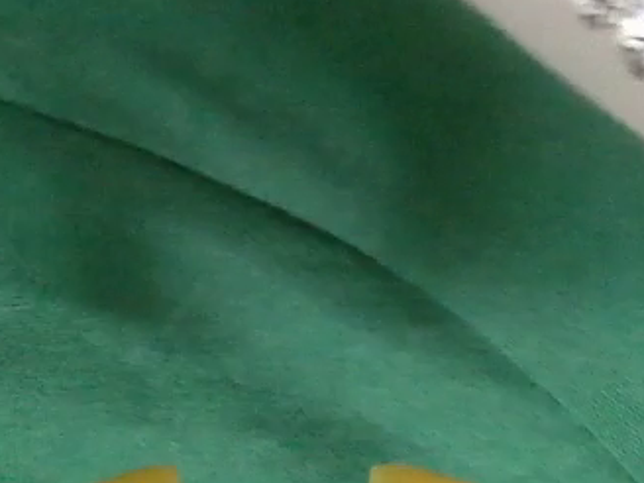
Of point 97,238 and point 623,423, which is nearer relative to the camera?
point 97,238

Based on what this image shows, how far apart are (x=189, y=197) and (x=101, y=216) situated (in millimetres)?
12

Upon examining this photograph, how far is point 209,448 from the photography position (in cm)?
11.6

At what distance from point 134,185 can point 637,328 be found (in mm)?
76

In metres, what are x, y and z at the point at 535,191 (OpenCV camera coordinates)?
(0.029, -0.007, 0.107)

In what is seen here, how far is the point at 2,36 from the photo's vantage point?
0.295 ft

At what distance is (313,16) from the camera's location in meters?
0.094

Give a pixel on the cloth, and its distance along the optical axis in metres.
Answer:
(120, 240), 0.102 metres

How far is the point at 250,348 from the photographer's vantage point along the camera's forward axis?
0.110m

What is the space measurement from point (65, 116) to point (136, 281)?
2.5cm

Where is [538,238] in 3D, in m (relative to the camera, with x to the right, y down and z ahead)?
(0.030, 0.000, 0.110)

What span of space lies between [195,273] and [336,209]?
0.022 metres

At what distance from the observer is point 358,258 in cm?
11.1

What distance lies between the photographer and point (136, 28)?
9.1 centimetres

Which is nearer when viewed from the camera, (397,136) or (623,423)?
(397,136)

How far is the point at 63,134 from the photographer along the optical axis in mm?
94

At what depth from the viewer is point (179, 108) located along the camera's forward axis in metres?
0.096
